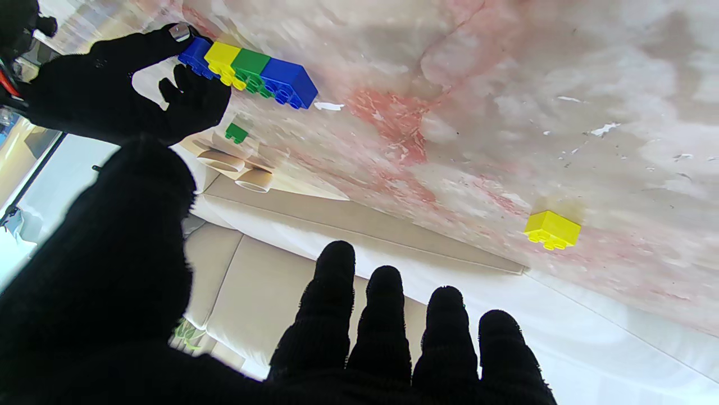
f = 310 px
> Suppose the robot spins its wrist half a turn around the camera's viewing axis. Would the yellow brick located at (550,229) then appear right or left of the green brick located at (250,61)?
Left
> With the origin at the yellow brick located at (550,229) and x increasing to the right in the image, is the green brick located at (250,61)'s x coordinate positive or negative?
Negative
